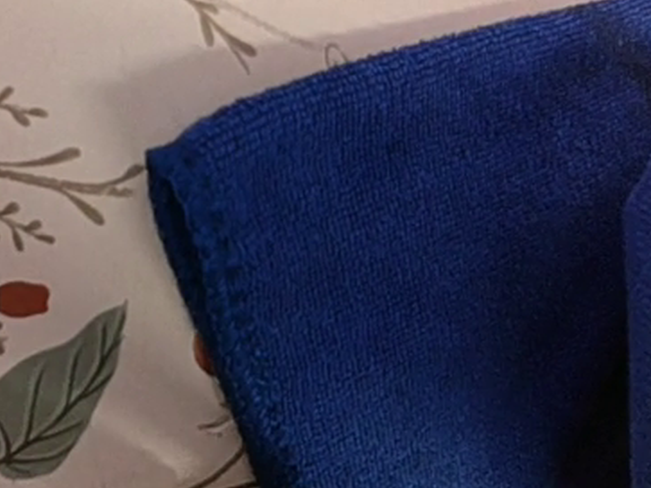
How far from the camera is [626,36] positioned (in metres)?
0.119

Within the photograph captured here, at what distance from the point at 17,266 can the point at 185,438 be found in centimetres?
3.8

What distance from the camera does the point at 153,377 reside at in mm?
90

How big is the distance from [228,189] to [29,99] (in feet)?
0.104

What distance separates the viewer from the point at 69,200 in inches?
3.21

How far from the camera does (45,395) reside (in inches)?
3.28

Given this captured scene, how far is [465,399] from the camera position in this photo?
0.109m

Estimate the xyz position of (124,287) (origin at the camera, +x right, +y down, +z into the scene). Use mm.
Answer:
(-30, 7, 87)

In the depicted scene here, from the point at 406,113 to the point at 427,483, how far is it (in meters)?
0.067

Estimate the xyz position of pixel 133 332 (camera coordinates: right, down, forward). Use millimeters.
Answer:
(-29, 14, 88)

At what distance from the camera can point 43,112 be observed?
78 mm

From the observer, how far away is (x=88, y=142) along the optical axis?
82 mm

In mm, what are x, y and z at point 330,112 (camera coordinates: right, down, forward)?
(1, -20, 92)

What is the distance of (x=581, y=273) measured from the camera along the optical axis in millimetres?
118

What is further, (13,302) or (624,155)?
(624,155)

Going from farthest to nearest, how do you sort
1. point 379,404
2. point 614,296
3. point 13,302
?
point 614,296
point 379,404
point 13,302

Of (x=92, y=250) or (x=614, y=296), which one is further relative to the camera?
(x=614, y=296)

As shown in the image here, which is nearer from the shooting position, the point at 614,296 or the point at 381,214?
the point at 381,214

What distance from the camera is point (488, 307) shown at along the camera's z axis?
10.9 centimetres

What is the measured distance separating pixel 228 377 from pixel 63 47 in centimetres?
5.5

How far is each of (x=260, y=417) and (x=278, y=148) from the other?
0.138 feet

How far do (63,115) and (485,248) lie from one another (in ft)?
0.241

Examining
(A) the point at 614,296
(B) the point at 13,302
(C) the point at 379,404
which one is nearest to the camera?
(B) the point at 13,302
